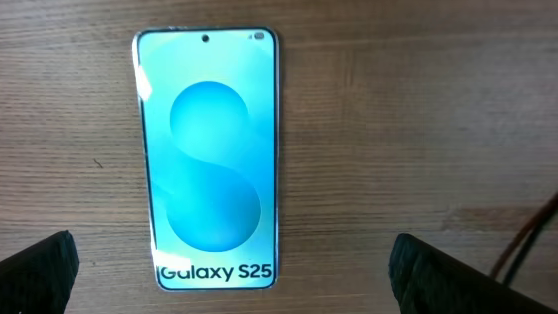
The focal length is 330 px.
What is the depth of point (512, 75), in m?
0.170
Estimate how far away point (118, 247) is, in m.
0.189
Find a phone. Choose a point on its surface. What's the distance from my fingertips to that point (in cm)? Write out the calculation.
Where the fingertips would meet: pixel (235, 249), depth: about 9.5 cm
Phone: pixel (205, 68), depth: about 15.9 cm
Ahead = object depth - fingertip depth = 15.9 - 9.5 = 6.4 cm
Right of the fingertips: about -1.5 cm
Down from the fingertips: about -6.6 cm
Distance = sqrt(ahead^2 + right^2 + down^2) = sqrt(6.4^2 + (-1.5)^2 + (-6.6)^2) = 9.3 cm
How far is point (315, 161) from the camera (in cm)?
17.9
